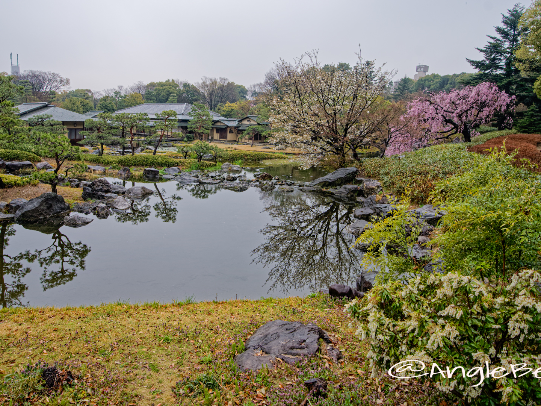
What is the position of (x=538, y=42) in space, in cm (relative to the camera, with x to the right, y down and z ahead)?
(1447, -875, 1899)

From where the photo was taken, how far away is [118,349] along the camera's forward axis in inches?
189

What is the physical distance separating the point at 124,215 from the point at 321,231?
8707 millimetres

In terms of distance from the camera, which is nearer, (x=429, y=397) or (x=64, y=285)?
(x=429, y=397)

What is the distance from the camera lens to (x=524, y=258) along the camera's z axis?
4368 millimetres

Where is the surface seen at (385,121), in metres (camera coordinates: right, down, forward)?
(8.45, -6.13, 24.84)

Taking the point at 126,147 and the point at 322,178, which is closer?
the point at 322,178

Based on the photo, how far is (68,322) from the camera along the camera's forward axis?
5575 mm

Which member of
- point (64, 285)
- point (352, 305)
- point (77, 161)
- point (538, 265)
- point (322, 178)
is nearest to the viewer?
point (352, 305)

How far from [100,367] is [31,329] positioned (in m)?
2.04

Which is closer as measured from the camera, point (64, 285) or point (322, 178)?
point (64, 285)

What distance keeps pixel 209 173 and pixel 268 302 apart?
19127mm

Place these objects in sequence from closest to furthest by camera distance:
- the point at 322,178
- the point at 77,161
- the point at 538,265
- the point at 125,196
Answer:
the point at 538,265 < the point at 125,196 < the point at 322,178 < the point at 77,161

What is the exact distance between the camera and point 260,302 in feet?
24.1

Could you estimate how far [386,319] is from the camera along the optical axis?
3187mm

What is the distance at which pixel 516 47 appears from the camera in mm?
32884

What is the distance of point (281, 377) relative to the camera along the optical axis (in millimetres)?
4258

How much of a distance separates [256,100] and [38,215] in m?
61.4

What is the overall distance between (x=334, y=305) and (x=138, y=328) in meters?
4.02

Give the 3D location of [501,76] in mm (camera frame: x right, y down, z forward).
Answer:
(21516, -11927, 32434)

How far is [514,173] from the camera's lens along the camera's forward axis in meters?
6.20

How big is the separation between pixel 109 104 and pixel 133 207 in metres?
37.3

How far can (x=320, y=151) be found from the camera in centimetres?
2289
